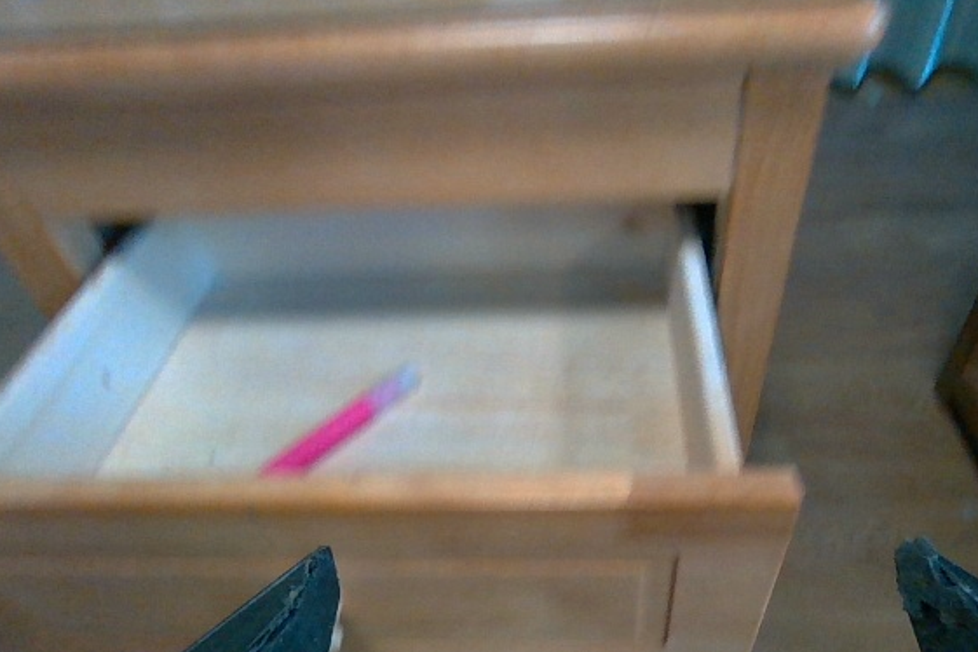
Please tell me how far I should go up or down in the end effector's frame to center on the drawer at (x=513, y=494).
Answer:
0.074 m down
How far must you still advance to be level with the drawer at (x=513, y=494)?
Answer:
0.113 m
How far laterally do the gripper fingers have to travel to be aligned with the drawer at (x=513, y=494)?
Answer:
0.021 m left
